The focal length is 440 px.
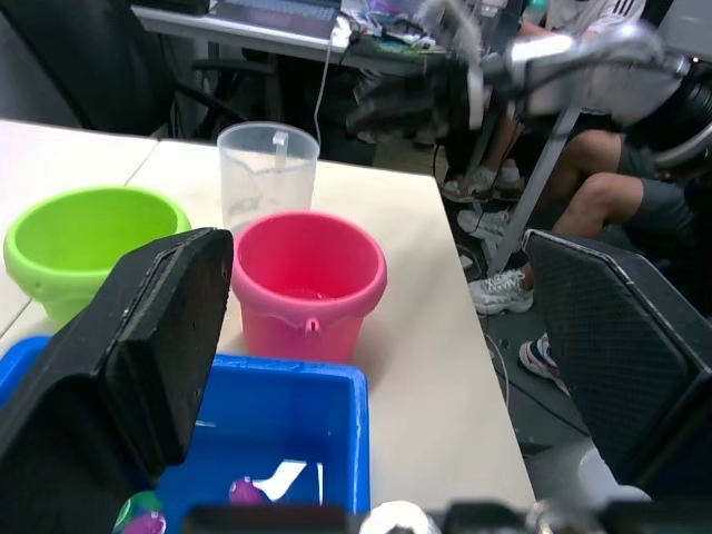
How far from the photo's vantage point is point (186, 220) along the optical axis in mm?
345

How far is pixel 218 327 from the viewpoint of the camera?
9.1cm

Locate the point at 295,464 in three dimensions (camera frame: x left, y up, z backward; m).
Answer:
(0.038, -0.127, -0.276)

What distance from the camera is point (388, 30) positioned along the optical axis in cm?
106.7

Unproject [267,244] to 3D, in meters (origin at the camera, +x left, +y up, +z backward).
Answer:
(0.070, 0.016, -0.350)

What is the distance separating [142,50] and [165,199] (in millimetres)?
885

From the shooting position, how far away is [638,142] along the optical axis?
1.335ft

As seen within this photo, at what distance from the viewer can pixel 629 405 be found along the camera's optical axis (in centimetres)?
6.6

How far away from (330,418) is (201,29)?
3.376 feet

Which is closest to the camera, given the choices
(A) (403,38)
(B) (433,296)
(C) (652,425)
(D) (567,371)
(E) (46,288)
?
(C) (652,425)

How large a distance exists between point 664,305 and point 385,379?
318 millimetres

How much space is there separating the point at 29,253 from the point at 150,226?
9.0 centimetres

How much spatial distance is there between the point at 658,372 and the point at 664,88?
1.305 feet

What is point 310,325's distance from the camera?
289 millimetres

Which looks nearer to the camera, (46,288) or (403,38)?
(46,288)

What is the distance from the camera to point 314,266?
1.248 feet

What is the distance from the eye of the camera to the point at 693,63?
0.352 m

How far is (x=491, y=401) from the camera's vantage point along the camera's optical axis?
0.370 m

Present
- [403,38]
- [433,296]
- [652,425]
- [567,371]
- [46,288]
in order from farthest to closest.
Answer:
[403,38]
[433,296]
[46,288]
[567,371]
[652,425]

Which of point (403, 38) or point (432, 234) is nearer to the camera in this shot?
point (432, 234)

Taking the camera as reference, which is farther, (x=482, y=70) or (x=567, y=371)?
(x=482, y=70)

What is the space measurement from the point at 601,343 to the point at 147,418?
0.072 metres

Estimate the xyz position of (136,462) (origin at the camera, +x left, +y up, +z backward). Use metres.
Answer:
(0.032, -0.029, -0.064)
